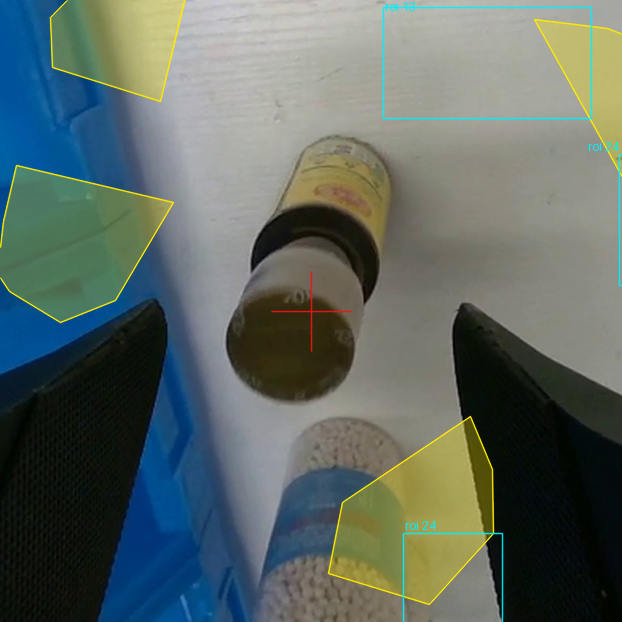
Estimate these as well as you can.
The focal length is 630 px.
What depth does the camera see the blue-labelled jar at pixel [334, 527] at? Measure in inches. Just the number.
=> 9.6
